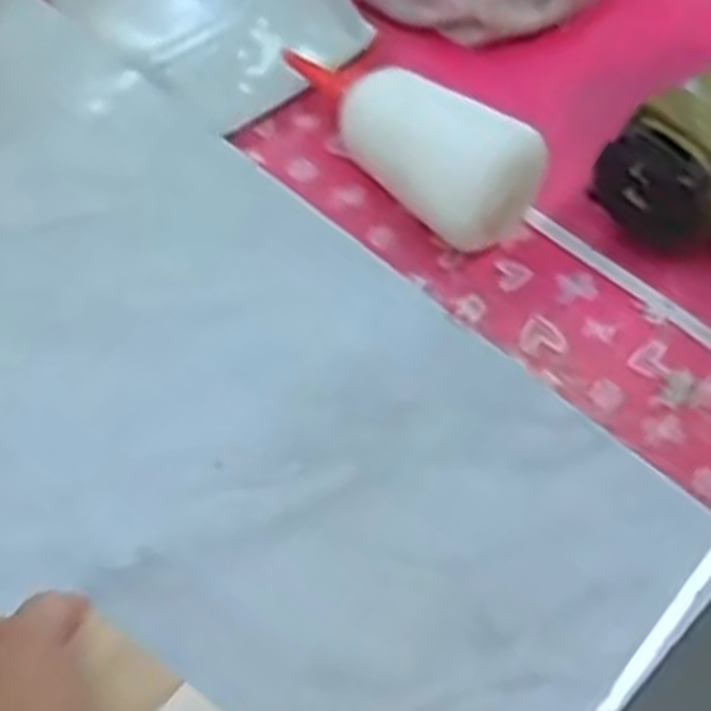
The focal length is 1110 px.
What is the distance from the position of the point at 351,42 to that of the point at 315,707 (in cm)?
38.7

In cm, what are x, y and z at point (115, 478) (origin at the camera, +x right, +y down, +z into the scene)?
(-10.5, 5.4, 47.6)

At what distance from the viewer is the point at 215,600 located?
1.465ft

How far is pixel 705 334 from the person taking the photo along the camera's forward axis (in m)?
0.551

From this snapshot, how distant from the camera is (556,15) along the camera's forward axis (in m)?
0.652

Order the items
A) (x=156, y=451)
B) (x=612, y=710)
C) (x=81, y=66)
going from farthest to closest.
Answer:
1. (x=81, y=66)
2. (x=156, y=451)
3. (x=612, y=710)

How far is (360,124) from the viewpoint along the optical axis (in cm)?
56.8

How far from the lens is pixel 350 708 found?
0.426 metres

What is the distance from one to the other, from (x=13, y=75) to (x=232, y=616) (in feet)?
1.051

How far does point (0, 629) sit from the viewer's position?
0.297m

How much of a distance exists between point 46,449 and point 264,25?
0.302 m

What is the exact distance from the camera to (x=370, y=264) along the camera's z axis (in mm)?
550

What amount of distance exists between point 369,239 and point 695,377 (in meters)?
0.175

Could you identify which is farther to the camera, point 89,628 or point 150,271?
point 150,271

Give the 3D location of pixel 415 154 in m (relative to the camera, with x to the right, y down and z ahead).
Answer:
(0.029, -0.098, 0.556)

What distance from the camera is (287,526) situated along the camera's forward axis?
1.545 ft

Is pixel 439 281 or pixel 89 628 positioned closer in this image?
pixel 89 628

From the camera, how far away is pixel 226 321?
52.7cm

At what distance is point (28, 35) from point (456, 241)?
0.262m

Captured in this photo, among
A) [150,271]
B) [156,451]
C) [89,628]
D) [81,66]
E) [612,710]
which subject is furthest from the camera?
[81,66]

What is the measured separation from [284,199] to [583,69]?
0.649 ft

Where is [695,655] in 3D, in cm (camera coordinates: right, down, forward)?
(25.5, 22.6, 83.1)
